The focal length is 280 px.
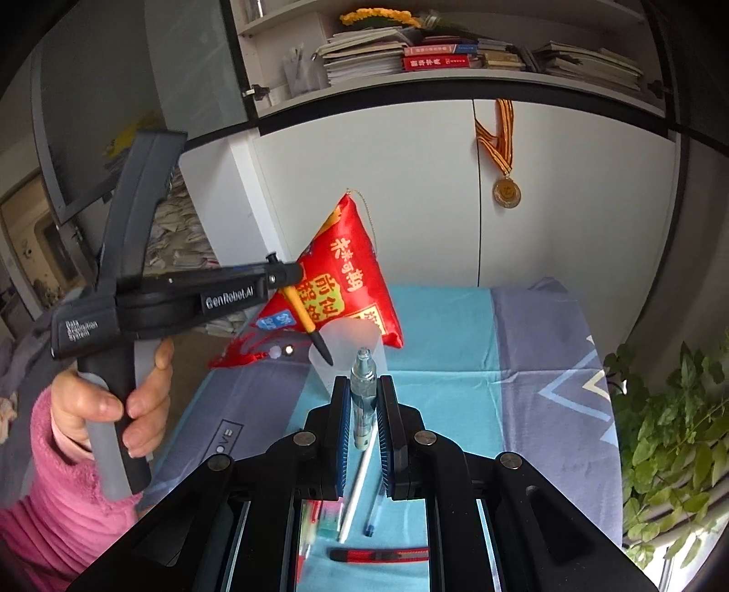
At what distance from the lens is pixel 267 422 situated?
1.063 ft

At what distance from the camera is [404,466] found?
7.1 centimetres

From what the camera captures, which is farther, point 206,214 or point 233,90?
point 206,214

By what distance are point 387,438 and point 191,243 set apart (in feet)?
3.75

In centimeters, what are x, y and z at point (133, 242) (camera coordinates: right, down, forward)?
(-9.8, -2.9, 8.9)

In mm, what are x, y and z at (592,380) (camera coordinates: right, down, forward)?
(292, 88, 260)

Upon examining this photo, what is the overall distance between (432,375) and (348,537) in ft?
0.70

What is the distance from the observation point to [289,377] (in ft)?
1.23

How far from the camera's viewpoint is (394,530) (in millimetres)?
204

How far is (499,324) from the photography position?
1.228ft

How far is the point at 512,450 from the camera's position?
237mm

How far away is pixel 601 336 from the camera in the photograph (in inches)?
24.38

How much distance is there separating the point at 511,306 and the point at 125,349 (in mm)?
458

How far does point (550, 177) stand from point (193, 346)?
64.85 inches

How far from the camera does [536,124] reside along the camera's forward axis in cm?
37.5

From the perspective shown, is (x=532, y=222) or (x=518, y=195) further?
(x=532, y=222)

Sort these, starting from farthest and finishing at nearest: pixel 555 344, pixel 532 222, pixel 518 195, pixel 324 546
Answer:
1. pixel 532 222
2. pixel 518 195
3. pixel 555 344
4. pixel 324 546
